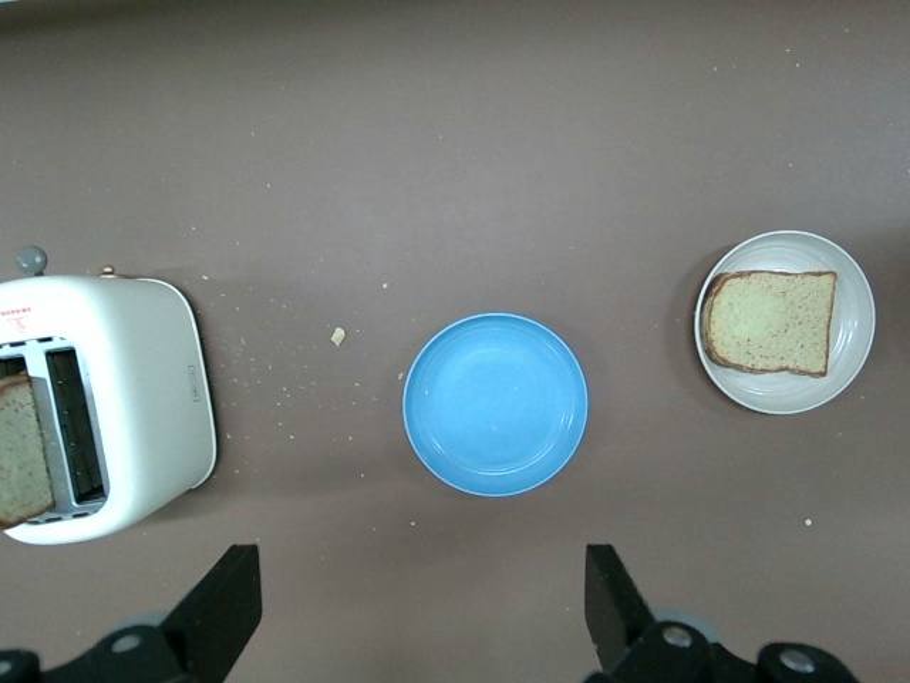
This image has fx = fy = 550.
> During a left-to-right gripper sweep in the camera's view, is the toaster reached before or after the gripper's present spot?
Before
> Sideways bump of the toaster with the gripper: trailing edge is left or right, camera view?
Right
